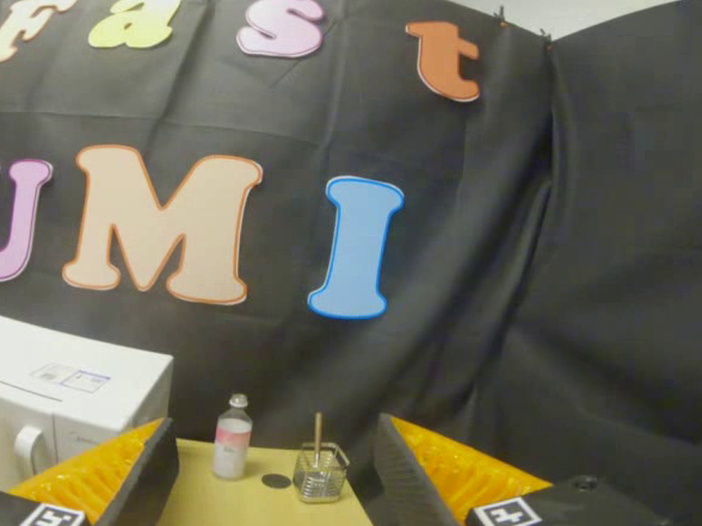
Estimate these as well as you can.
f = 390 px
Q1. Depth comparison between the small bottle @ (229, 437) and the point at (472, 387): which is farther? Reply in plain English.
A1. As for the small bottle @ (229, 437) and the point at (472, 387), the farther away is the point at (472, 387).

Q2. Depth check: which is nearer the camera, the point at (183, 378) or the point at (54, 449)? Reply in plain English.
A2. Measured from the camera, the closer of the point at (183, 378) and the point at (54, 449) is the point at (54, 449).

Q3. For this image, is the point at (221, 185) less than 1000 millimeters away from the camera? Answer yes or no.
A3. Yes.

Q4. Out of the point at (541, 179) and the point at (92, 220), which one is the farther away? Reply in plain English.
A4. As for the point at (541, 179) and the point at (92, 220), the farther away is the point at (541, 179).

Q5. From the camera, how far is the point at (330, 299)? I need it in mm. Reply in plain English.
A5. The distance from the camera to the point at (330, 299) is 767 millimeters.

Q6. Estimate, in the real 3D scene, the distance from the point at (54, 449) to the point at (221, 185). I need it in mm. Reply in plain English.
A6. Going straight from the point at (54, 449) to the point at (221, 185) covers 592 millimeters.

Q7. How far is it from the point at (472, 387) over to the small bottle @ (229, 437)? I need it in mm. Reply in plain English.
A7. In the real scene, the point at (472, 387) and the small bottle @ (229, 437) are separated by 607 millimeters, point to point.

